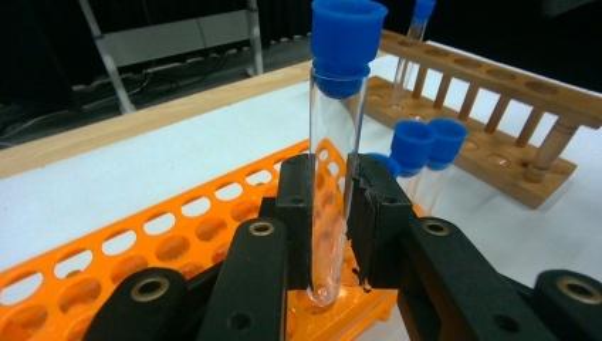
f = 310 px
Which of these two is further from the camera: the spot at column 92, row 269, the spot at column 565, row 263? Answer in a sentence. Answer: Of the spot at column 92, row 269 and the spot at column 565, row 263, the camera is farther from the spot at column 565, row 263.
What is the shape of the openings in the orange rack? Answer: The openings are round.
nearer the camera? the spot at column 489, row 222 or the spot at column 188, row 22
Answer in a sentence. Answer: Weighing the spot at column 489, row 222 against the spot at column 188, row 22 for camera distance, the nearer is the spot at column 489, row 222.
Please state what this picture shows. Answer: A black gripper holds a clear test tube with a blue cap above an orange rack, with a wooden rack and other capped tubes nearby.
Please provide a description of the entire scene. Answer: A black two-fingered gripper grasps a transparent, blue-capped tube over an orange rack with rows of holes. Further blue-capped tubes stand in the orange rack, and a wooden rack holding another such tube stands to the right. The racks rest on a white surface with a wooden edge, and the background is dark.
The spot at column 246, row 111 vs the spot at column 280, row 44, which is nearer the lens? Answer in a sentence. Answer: Of the spot at column 246, row 111 and the spot at column 280, row 44, the shallower in depth is the spot at column 246, row 111.
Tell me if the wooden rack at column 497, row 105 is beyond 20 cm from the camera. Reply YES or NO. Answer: YES.
